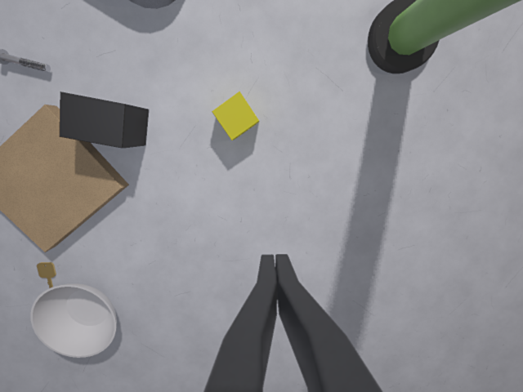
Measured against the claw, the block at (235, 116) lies left.
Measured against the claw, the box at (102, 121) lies left.
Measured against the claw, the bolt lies left.
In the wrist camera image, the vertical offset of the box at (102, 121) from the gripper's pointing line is 92 mm up.
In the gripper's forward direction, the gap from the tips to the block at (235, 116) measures 227 mm.
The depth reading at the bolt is 359 mm.
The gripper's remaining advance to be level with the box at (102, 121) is 196 mm.
